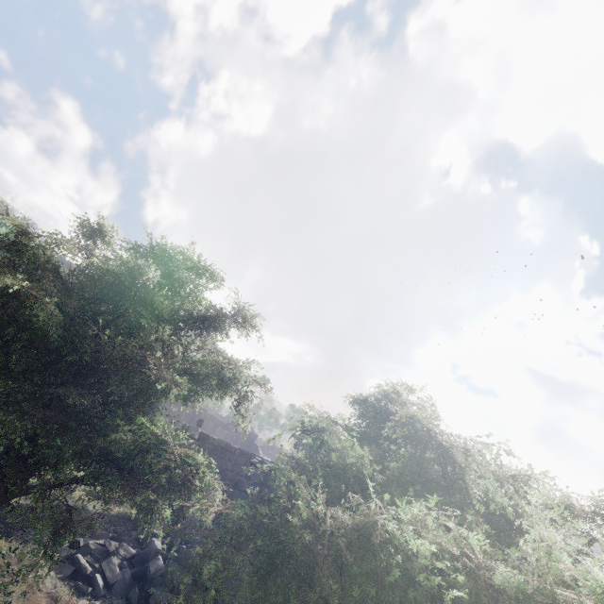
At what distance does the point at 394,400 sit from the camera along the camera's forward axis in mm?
7406

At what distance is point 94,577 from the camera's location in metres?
8.92

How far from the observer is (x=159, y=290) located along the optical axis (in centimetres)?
744

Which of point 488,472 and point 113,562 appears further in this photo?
point 113,562

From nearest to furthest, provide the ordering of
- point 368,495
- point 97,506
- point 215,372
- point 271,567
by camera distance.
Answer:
1. point 271,567
2. point 368,495
3. point 215,372
4. point 97,506

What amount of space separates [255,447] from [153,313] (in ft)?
173

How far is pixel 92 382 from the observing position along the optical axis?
5.56 meters

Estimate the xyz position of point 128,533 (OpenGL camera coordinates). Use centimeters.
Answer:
(-710, -950, -1238)

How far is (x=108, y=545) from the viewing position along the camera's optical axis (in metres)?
10.1

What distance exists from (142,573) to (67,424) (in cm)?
783

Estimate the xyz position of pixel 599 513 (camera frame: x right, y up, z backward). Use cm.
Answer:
(427, -304, -433)

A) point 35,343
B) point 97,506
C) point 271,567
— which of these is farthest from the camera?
point 97,506

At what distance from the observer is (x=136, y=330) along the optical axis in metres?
7.36

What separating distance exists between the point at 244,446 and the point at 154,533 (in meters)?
47.8

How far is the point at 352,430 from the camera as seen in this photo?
28.3ft

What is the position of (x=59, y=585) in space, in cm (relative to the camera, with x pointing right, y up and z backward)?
(-656, -768, -818)

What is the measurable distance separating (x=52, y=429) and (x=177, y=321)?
3302 mm

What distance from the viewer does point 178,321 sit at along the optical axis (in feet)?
26.4

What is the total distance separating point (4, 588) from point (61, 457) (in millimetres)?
5773

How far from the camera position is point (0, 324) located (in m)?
5.61

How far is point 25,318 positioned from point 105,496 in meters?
4.16

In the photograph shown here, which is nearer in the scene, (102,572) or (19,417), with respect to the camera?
(19,417)

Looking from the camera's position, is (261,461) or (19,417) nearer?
(19,417)
